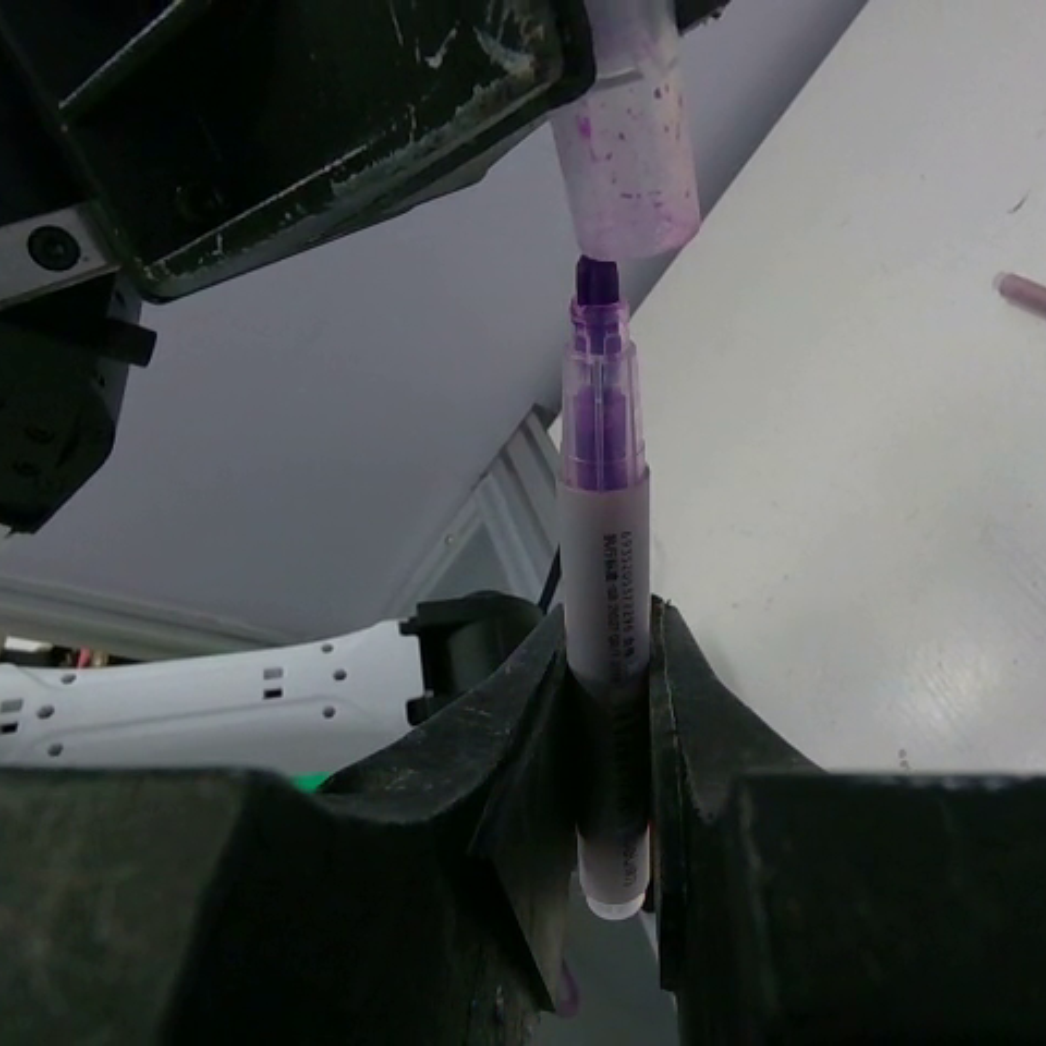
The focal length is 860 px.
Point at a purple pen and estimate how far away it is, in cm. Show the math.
Position in the image: (602, 495)
Endpoints: (565, 588), (648, 588)
Span in the image = 648 − 565 = 83 px
Physical span ≈ 1.0 cm
Distance = focal length × physical span / span in the image = 860 × 1.0 / 83 = 10.4 cm
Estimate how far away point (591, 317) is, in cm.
8.8
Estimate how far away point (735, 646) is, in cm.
47.9
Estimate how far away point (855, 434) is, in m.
0.464
